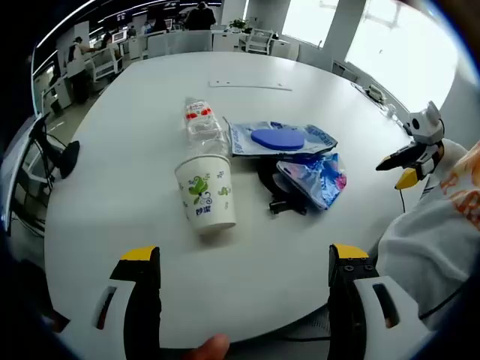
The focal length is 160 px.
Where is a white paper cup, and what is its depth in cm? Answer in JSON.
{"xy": [204, 178], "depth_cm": 17.0}
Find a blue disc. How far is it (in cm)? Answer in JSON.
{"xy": [275, 139], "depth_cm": 27.8}
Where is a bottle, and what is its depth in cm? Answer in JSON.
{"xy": [207, 136], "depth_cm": 22.8}
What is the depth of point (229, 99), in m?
0.385
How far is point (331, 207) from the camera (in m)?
0.246
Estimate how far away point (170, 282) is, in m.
0.148
